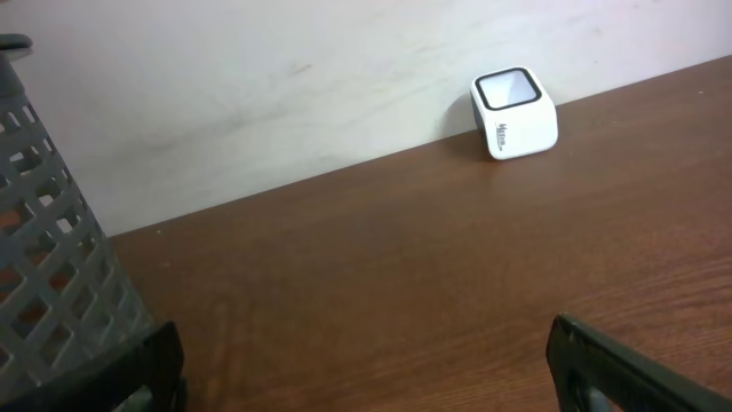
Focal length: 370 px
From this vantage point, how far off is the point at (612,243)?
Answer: 0.317 m
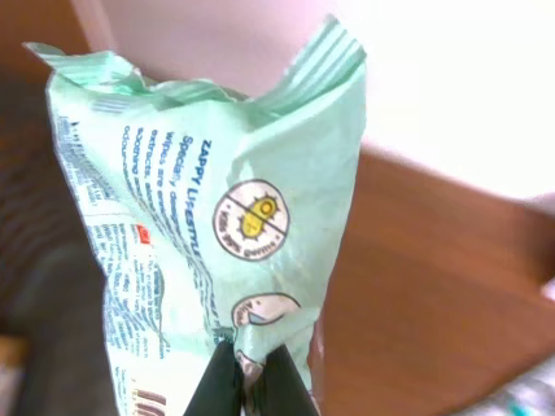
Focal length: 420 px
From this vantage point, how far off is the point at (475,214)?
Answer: 0.608 m
